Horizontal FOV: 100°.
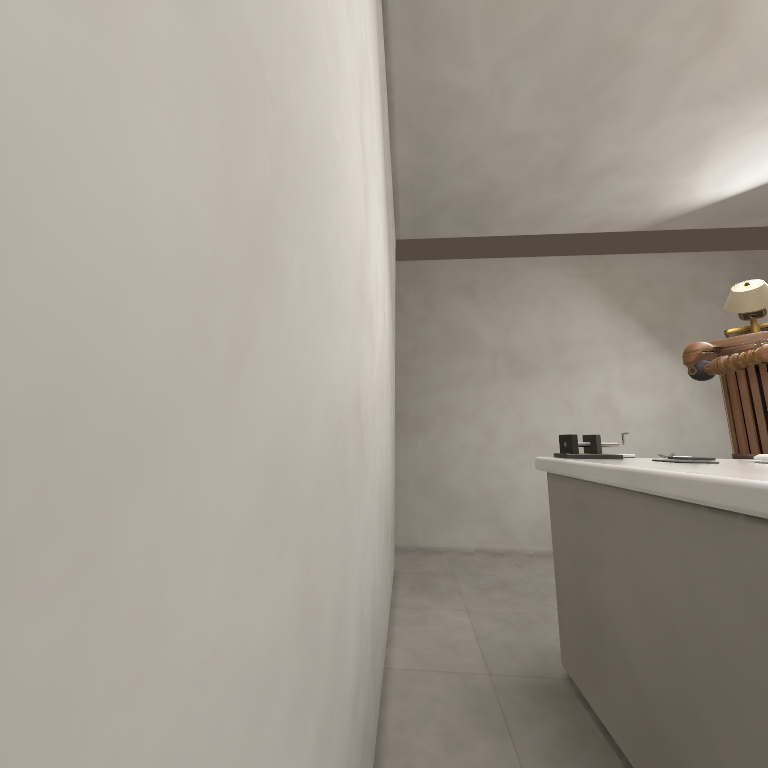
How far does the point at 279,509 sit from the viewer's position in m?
0.252

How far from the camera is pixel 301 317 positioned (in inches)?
12.06

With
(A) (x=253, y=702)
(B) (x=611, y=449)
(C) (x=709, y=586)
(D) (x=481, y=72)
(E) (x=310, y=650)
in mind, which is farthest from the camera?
(B) (x=611, y=449)

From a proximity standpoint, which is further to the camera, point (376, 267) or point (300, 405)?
point (376, 267)

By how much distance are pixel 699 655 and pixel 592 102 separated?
233.5 cm

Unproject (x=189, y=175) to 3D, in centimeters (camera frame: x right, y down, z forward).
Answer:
(-9.0, -9.6, 14.9)

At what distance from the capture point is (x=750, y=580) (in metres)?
0.567

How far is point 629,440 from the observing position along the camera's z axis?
2789mm

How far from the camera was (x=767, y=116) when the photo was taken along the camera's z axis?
1.766 metres

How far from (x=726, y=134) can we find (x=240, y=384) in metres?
3.031

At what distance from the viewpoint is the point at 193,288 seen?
0.151 m

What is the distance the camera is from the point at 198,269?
155mm

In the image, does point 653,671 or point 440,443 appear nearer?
point 653,671

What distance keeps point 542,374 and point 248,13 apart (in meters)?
3.140

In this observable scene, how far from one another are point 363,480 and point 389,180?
5.993ft

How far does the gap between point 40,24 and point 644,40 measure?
2335mm

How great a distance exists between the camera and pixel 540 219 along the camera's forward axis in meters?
2.594

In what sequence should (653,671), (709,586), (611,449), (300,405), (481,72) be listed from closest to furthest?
(300,405)
(709,586)
(653,671)
(481,72)
(611,449)

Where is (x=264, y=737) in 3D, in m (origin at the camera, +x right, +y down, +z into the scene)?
(-0.083, 0.246, 0.225)

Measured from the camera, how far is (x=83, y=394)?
0.328ft

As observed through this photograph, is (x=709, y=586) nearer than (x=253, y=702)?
No

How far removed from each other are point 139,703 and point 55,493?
92 mm

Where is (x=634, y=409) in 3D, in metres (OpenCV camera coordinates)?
(2.197, 0.224, 2.832)
